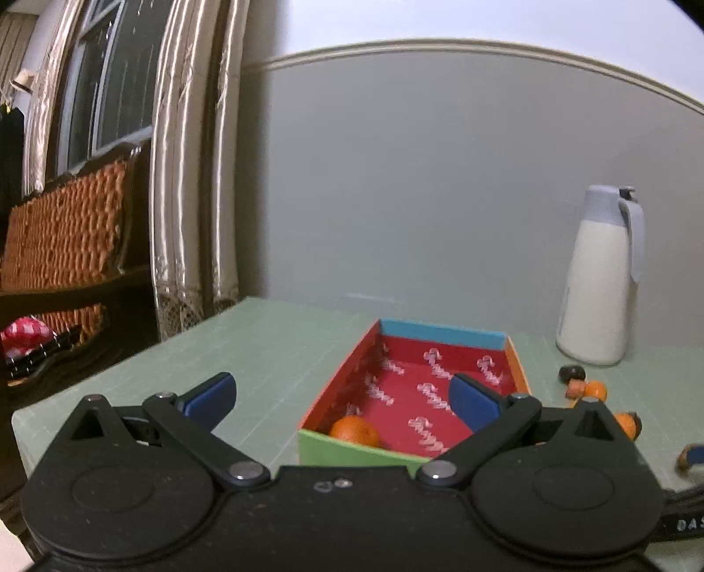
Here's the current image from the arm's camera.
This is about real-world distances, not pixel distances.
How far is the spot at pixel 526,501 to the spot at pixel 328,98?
~70.0 cm.
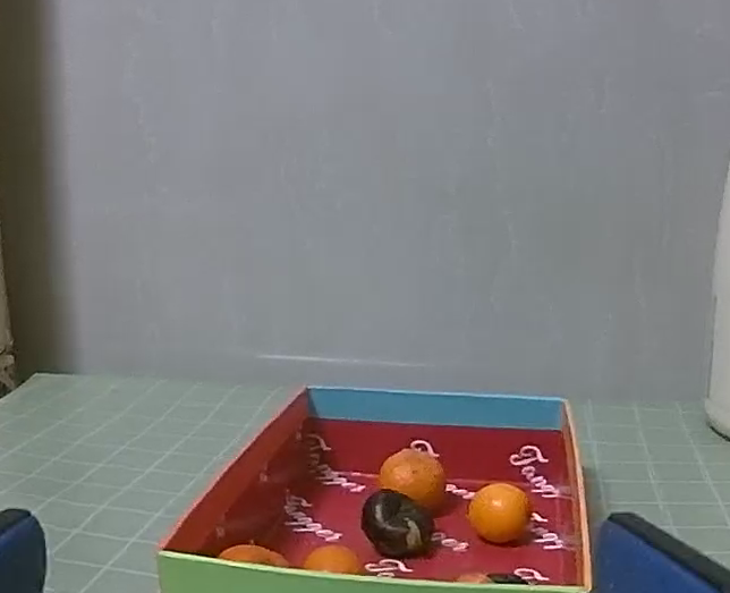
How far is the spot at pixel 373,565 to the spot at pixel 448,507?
~8.3 cm.
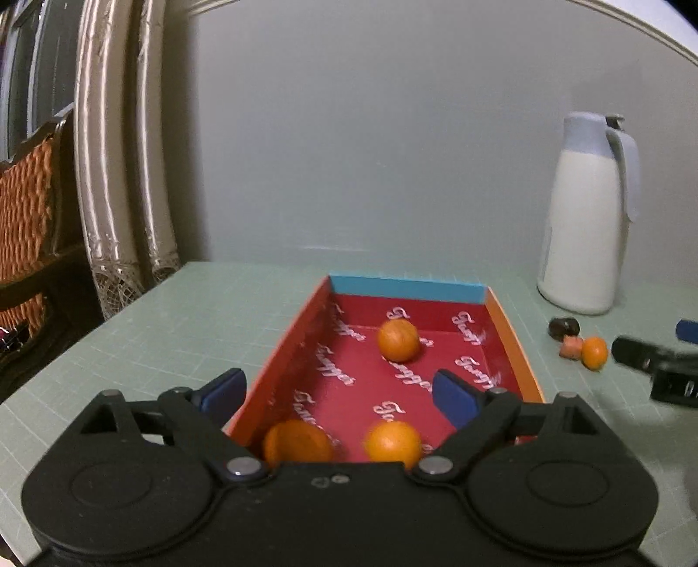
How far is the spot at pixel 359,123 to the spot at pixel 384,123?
~3.9 cm.
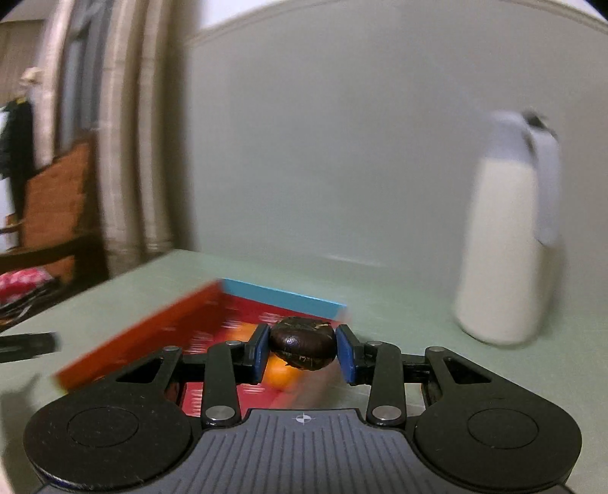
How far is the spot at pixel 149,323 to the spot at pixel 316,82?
~46.0 cm.
